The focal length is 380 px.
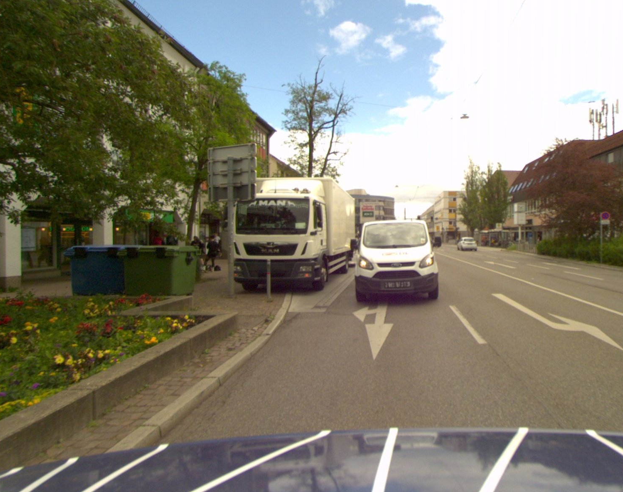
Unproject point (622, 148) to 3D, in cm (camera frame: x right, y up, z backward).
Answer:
(3001, 941, -3138)

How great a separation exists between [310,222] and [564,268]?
13919 mm

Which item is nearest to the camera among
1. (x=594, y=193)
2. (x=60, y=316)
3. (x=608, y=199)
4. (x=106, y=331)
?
(x=106, y=331)

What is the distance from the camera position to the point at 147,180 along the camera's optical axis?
6.77 metres

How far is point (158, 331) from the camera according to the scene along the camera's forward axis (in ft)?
21.0

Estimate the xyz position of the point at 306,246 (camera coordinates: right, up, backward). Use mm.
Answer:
(-16, -14, -10327)

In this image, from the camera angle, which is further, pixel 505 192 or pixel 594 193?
pixel 505 192

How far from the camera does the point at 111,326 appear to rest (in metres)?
6.70

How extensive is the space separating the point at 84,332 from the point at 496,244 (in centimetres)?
5816

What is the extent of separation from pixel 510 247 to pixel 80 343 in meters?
43.0

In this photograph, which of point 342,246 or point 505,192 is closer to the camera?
point 342,246

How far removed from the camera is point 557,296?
28.2 ft

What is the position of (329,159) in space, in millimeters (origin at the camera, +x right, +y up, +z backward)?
(1761, 7042, -31409)

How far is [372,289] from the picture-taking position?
8.21 meters

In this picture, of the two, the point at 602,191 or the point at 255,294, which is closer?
the point at 255,294

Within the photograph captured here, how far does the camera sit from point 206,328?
6316mm

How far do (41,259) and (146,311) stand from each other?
14176 mm

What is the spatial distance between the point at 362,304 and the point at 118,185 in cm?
529

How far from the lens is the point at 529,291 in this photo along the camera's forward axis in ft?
31.6

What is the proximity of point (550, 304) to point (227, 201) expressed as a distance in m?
7.99

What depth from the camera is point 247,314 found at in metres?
8.65

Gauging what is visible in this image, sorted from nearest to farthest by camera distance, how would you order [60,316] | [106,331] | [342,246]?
[106,331]
[60,316]
[342,246]

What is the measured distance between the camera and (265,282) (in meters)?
9.45
